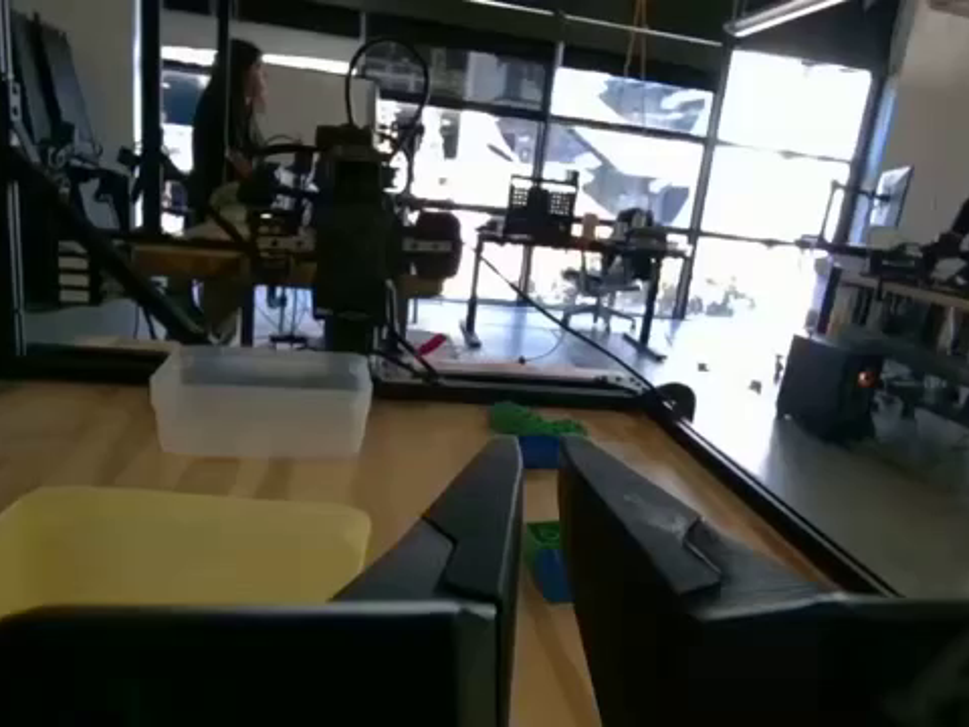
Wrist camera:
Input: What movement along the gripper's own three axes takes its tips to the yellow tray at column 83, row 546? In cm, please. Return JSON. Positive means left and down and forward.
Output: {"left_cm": 23.6, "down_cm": 16.8, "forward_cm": 20.7}
